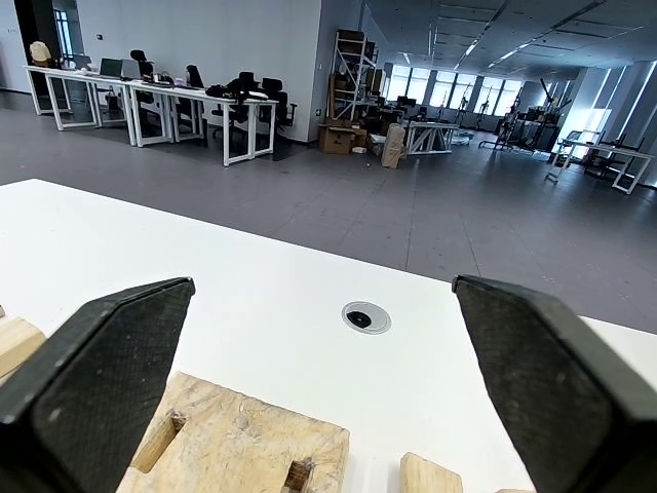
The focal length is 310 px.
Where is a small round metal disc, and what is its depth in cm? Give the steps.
Position in the image: (365, 317)
Edge pixels: (343, 318), (390, 318)
Size in the image = 390 - 343 = 47 px
Physical size ≈ 5.7 cm
Distance from the camera = focal length · physical size / size in the image = 310 · 5.7 / 47 = 37.6 cm
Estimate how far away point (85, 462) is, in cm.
5.5
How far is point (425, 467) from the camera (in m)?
0.203
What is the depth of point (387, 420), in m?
0.252
